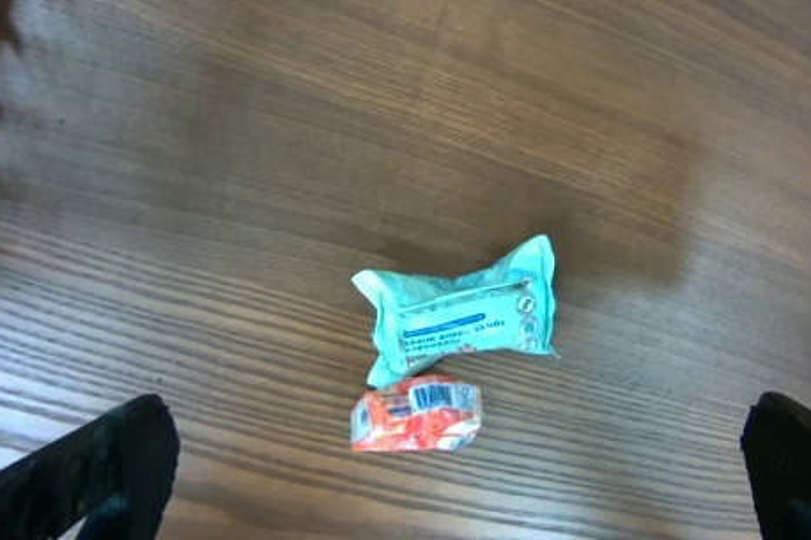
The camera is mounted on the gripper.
Query: Forward distance along the approach axis, fingertips to the teal packet at 463,314? In centimeters, please. A rough figure will do.
Result: 20 cm.
Query: Looking at the gripper, is the orange packet at 417,416 off to its left or its right?
Result: Left.
Query: How far is it, along the gripper's heading, from the fingertips to the orange packet at 417,416? In centimeters, please. A rough figure will do.
Result: 18 cm.
